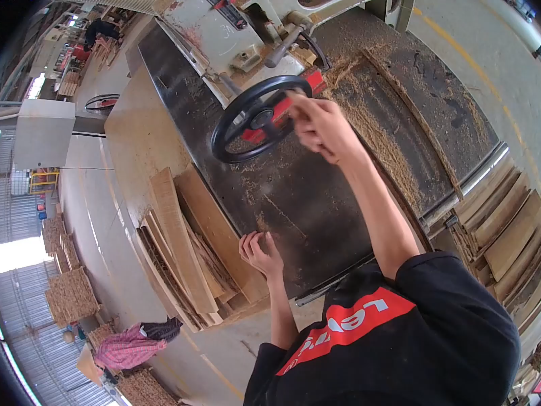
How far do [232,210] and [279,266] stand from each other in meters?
0.228

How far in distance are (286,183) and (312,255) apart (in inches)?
8.50

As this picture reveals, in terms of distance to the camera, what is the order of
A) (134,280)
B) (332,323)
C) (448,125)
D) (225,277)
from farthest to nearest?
1. (134,280)
2. (225,277)
3. (448,125)
4. (332,323)

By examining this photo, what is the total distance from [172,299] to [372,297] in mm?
786

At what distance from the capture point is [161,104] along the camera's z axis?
2.526ft

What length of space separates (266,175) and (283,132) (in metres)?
0.170

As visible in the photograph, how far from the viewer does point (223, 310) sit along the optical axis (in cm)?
65.7

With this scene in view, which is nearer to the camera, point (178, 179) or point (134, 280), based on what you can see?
point (178, 179)

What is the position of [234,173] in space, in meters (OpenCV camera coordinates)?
(-0.112, -0.092, 0.639)

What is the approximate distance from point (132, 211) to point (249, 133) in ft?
2.646

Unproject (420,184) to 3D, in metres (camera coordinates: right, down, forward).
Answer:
(0.395, -0.054, 0.443)

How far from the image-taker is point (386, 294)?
255 millimetres

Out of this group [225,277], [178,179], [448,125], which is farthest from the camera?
[178,179]

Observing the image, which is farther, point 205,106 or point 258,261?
point 205,106

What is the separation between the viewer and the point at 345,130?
0.272 meters

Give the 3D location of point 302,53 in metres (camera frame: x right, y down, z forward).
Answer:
(0.081, -0.421, 0.468)

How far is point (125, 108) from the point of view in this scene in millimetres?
896

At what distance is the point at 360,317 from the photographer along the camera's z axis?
242 millimetres

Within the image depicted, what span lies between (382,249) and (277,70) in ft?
1.386

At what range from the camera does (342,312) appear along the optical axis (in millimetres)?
288

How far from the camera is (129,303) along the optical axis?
7.845 feet

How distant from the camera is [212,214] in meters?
0.676

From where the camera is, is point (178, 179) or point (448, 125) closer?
point (448, 125)
